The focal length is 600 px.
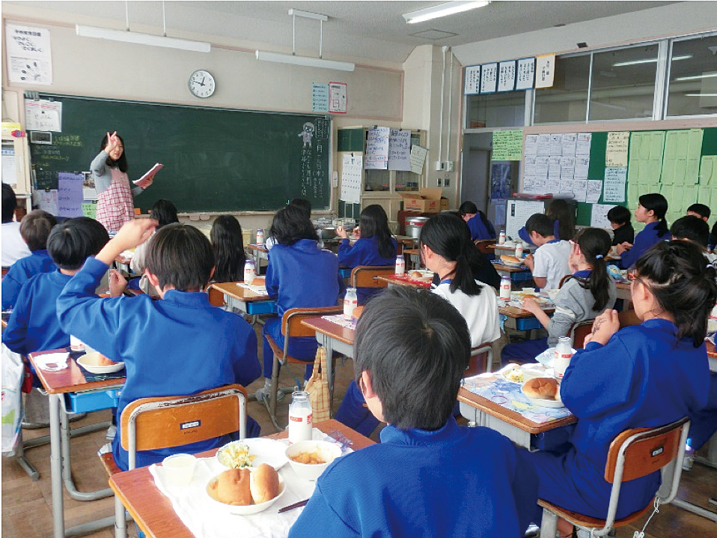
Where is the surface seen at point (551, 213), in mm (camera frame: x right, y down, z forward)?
(1849, -526, 5750)

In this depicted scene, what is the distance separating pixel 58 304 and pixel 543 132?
704 centimetres

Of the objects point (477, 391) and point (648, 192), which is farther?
point (648, 192)

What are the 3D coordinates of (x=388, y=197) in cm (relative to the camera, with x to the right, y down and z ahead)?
(43, -102, 857)

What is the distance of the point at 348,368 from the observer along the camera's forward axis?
487cm

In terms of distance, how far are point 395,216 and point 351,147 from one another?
1.17m

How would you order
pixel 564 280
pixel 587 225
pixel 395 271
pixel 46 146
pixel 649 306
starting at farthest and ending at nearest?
pixel 587 225 > pixel 46 146 > pixel 395 271 > pixel 564 280 > pixel 649 306

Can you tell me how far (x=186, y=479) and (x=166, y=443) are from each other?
0.40 metres

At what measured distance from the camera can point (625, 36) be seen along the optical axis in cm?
696

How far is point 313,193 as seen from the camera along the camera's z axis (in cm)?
833

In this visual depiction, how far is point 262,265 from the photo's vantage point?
699 cm

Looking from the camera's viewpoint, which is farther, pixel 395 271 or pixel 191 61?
pixel 191 61

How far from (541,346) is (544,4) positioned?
448 centimetres

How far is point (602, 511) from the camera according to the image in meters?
1.93

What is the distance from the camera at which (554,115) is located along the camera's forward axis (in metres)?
7.81

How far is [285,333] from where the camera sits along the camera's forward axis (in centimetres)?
340

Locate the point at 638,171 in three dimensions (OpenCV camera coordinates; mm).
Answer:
(3252, -1128, 7000)

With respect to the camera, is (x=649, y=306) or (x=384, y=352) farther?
(x=649, y=306)

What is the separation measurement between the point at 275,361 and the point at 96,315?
1.81m

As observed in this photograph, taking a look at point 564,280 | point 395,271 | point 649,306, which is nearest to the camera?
point 649,306

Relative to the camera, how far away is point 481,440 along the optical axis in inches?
42.6

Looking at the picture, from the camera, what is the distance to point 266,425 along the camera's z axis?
3666mm

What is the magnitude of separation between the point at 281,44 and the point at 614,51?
4.08m
